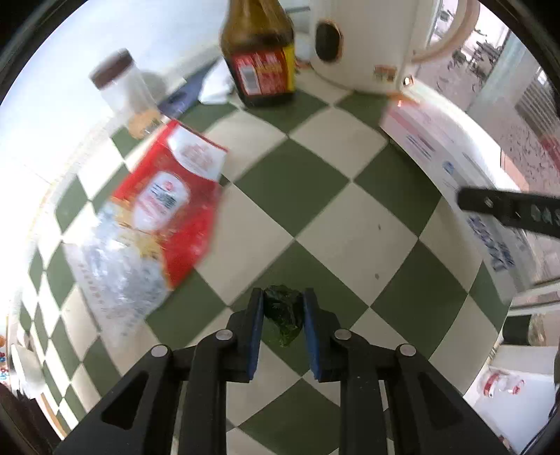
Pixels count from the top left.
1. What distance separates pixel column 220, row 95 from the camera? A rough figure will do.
Roughly 27 cm from the viewpoint.
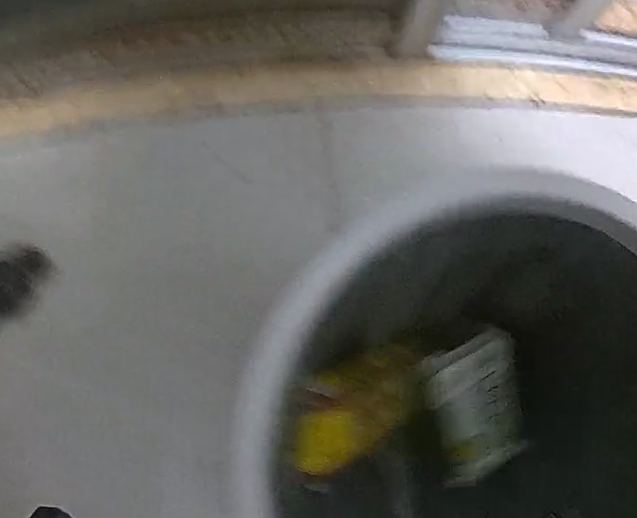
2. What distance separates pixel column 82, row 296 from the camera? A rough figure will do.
Roughly 52 cm from the viewpoint.
